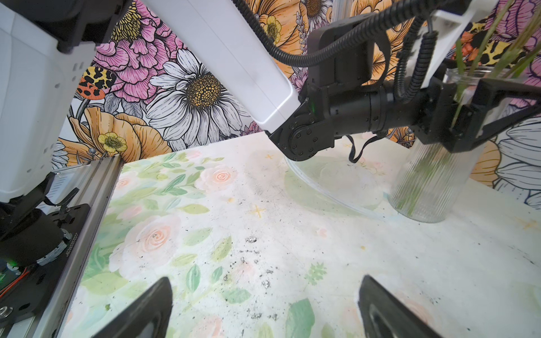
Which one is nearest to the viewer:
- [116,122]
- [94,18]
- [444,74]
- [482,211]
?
[94,18]

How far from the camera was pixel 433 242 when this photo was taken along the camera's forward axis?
0.283m

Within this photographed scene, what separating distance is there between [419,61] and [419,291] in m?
0.242

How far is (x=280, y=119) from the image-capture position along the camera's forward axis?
22.0 cm

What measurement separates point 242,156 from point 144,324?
448 mm

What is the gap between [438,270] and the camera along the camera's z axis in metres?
0.250

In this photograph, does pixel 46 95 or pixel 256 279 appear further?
pixel 256 279

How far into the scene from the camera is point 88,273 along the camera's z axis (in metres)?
0.278

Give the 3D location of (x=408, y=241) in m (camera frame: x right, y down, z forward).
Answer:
(0.218, 0.089, 0.286)

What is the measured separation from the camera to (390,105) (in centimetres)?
22.6

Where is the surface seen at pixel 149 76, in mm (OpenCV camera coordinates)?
(-300, -248, 490)

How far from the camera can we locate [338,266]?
0.262 metres

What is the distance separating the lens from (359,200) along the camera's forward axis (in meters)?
0.356

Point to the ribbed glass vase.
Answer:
(430,187)

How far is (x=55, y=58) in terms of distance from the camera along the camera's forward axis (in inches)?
6.05

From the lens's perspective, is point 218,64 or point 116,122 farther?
point 116,122

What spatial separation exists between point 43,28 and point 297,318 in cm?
33.6

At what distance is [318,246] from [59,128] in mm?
341
